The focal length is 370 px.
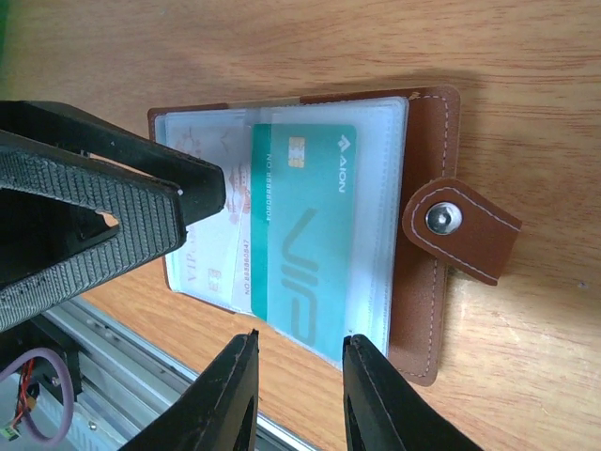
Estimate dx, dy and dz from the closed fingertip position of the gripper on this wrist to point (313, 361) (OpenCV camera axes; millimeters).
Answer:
(6, 30, 75)

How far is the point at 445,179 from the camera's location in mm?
96

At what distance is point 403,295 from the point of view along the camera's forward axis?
0.427 feet

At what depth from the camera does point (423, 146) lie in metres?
0.113

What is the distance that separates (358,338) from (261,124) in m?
0.095

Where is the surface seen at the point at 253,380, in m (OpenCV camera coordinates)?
(-0.011, 0.039, 0.091)

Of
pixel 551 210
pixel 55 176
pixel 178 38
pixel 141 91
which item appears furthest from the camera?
pixel 141 91

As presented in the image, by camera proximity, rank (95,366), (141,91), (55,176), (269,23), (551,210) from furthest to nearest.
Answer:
1. (95,366)
2. (141,91)
3. (269,23)
4. (551,210)
5. (55,176)

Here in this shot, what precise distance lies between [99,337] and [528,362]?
0.311 m

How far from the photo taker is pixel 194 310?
21.5cm

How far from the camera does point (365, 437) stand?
70 millimetres

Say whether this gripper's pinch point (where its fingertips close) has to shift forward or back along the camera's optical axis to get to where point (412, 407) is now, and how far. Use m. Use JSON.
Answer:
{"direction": "back", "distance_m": 0.038}

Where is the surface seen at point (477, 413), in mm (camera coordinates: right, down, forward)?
(65, 69, 131)

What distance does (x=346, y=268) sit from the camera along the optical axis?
0.126m

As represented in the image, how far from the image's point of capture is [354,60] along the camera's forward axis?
132 mm

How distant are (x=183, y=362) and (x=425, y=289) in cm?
17.0

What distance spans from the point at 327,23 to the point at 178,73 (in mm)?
86

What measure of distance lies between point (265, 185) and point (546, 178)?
9.6 centimetres

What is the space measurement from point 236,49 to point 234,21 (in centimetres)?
1.2

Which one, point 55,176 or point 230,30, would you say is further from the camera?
point 230,30

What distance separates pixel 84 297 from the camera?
11.56 inches

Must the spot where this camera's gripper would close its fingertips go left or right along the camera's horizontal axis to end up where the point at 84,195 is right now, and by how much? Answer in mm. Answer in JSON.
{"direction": "left", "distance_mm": 50}

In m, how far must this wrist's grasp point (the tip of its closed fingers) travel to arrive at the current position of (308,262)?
0.048

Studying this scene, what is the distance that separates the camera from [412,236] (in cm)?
10.4

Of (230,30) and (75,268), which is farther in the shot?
(230,30)

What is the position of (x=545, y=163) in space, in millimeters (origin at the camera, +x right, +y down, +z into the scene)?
(72, -17, 106)
